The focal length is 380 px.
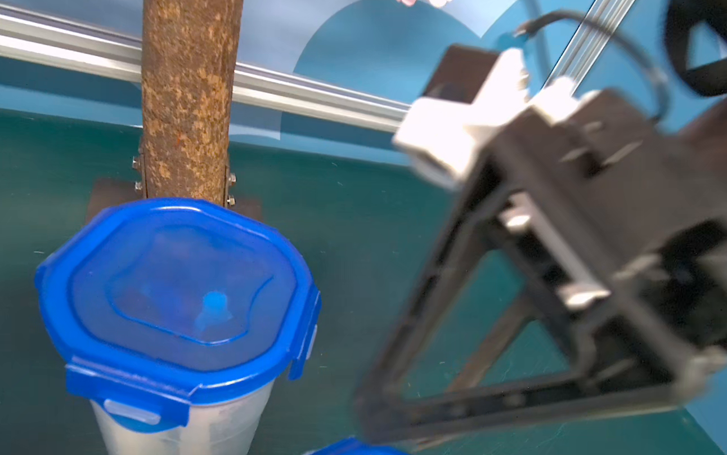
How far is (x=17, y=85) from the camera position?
1.255ft

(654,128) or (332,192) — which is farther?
(332,192)

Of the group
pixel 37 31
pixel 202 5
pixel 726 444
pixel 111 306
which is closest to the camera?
pixel 111 306

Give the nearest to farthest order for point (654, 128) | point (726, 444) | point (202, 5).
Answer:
point (654, 128) < point (202, 5) < point (726, 444)

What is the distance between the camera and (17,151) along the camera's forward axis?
330mm

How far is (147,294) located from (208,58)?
16.2 centimetres

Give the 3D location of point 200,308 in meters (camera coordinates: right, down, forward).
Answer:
(-0.053, 0.026, 0.125)

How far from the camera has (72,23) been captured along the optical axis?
0.347 meters

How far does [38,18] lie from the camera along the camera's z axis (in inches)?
13.32

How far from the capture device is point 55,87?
393mm

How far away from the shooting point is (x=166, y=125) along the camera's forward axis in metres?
0.257

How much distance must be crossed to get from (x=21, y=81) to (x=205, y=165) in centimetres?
23.8

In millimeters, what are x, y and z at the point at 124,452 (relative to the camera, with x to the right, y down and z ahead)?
(-101, 89, 153)

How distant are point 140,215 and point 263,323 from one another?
6.1cm

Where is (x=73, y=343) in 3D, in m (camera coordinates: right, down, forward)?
(-0.080, 0.031, 0.106)

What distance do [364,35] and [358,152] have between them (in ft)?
0.432

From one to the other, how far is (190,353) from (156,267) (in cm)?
3.4

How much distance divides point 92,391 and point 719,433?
0.583 metres

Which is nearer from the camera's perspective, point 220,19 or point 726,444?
point 220,19

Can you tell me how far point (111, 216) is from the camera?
14.2 centimetres

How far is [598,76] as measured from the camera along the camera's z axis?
22.80 inches

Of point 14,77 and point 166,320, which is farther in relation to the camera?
point 14,77

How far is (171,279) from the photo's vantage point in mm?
130
